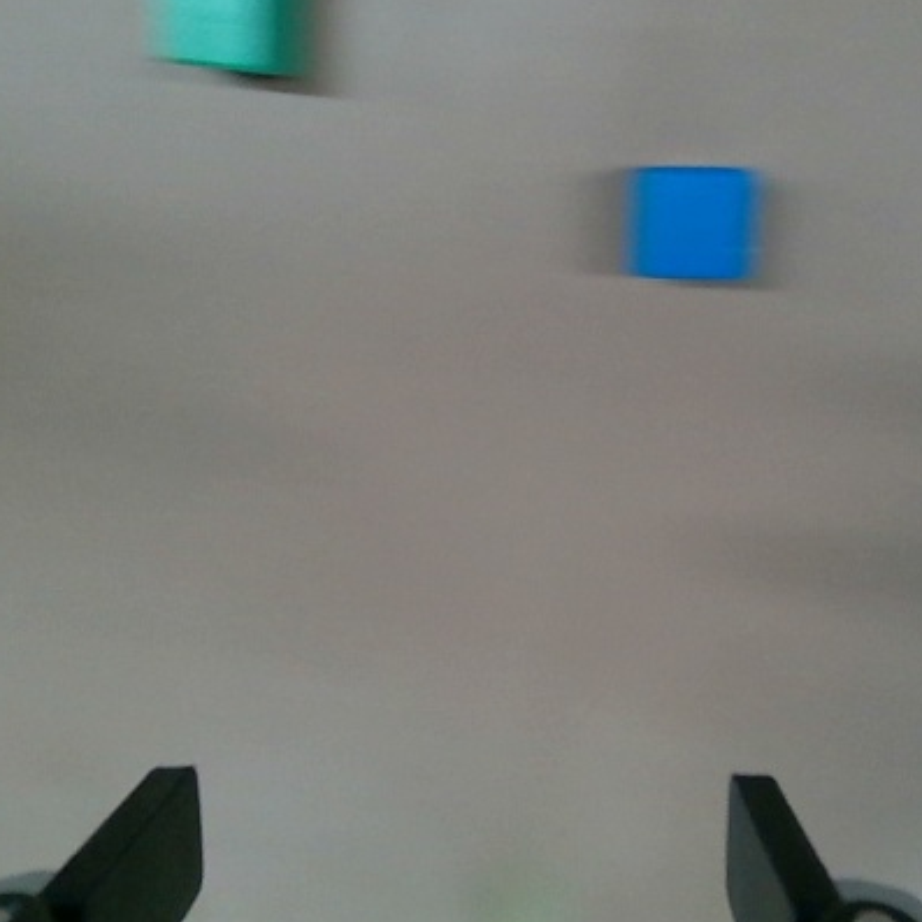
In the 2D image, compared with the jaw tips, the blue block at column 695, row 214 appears higher.
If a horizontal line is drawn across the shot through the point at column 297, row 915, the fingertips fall above it.
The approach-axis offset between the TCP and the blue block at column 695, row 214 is 26.6 cm.
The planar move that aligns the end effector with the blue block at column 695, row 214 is 8.8 cm to the right and 14.6 cm up.
